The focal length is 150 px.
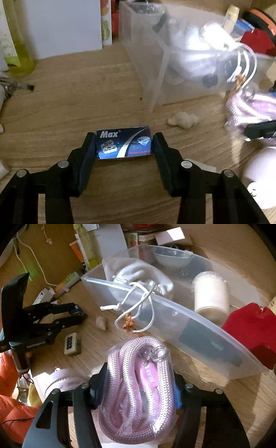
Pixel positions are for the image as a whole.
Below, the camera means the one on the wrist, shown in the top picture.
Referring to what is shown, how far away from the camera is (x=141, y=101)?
16.8 cm

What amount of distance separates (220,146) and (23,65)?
281mm

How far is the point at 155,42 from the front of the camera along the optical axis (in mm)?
109

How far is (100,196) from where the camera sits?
0.104m

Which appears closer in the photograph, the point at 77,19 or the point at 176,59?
the point at 176,59

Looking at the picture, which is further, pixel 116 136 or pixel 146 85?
pixel 146 85

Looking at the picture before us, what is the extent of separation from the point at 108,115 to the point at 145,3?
7.51 inches

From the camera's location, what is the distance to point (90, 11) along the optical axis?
0.167 metres

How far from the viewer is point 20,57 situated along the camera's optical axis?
14.9cm

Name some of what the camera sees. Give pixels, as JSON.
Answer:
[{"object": "white round case", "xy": [269, 174]}]

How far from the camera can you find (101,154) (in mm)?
112

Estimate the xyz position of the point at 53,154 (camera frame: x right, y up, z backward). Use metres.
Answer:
(-0.078, -0.042, -0.118)

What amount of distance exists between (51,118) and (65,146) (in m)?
0.039

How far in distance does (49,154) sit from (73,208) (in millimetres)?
56

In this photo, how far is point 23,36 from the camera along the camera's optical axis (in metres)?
0.153

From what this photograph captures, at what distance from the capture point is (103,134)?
121 mm

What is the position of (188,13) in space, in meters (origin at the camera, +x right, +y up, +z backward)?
(0.102, 0.184, -0.223)

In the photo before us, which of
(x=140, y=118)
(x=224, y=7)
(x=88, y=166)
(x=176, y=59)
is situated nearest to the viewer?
(x=88, y=166)
